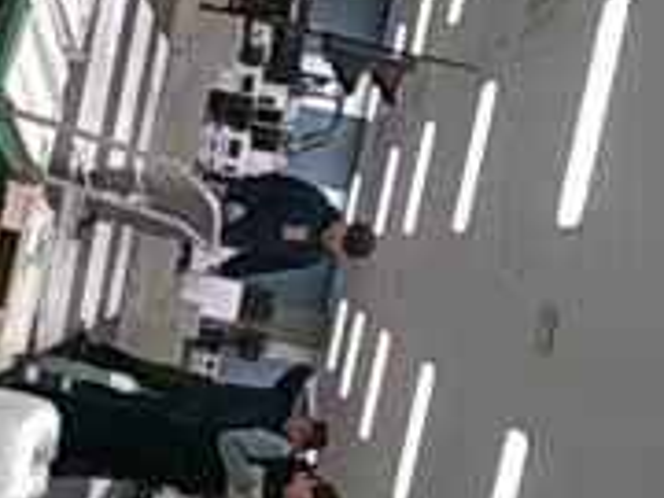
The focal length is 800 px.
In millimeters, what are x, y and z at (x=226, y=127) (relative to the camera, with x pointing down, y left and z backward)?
(-1420, 1256, -9412)

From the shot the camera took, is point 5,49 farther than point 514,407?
No

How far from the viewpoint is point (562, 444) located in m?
3.989

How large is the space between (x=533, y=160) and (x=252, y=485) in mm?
2983

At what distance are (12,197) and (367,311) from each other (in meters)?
8.172

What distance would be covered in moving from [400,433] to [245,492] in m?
3.937

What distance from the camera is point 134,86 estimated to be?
549.6cm

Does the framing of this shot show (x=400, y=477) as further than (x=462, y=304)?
Yes

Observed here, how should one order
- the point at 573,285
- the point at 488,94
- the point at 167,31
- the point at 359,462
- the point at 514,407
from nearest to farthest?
the point at 573,285 < the point at 514,407 < the point at 167,31 < the point at 488,94 < the point at 359,462

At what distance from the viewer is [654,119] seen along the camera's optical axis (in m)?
3.868

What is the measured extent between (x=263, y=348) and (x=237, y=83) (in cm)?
566.0

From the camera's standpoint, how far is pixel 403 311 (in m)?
8.551

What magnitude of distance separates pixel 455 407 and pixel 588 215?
2046mm

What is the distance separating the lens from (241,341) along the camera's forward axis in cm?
1374.4

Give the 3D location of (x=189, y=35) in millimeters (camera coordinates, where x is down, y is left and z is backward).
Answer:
(-1755, 1182, -6593)

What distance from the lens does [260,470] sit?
144.43 inches

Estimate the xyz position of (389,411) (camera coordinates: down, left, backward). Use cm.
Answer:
(163.8, -55.1, -806.9)

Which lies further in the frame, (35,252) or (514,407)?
(514,407)

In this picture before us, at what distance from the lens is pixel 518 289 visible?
519.8 cm

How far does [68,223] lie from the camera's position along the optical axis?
443.3cm

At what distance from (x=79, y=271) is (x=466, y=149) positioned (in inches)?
150.95

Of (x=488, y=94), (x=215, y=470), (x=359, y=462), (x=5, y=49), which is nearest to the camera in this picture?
(x=5, y=49)

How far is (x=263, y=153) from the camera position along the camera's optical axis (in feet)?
34.373
